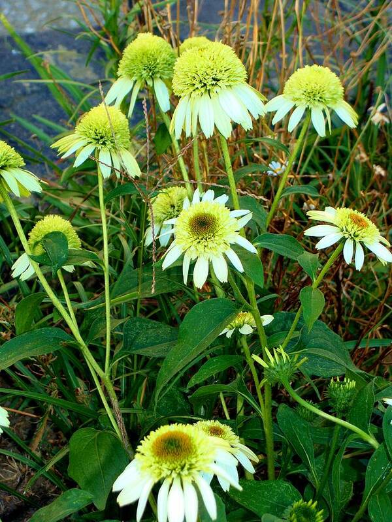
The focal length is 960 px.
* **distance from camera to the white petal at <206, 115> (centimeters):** 60.8
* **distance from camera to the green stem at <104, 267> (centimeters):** 61.9
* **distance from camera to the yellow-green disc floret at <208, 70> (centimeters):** 60.7
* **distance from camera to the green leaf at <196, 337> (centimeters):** 56.2
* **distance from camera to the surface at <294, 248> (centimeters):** 59.5
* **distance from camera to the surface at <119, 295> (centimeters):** 69.4
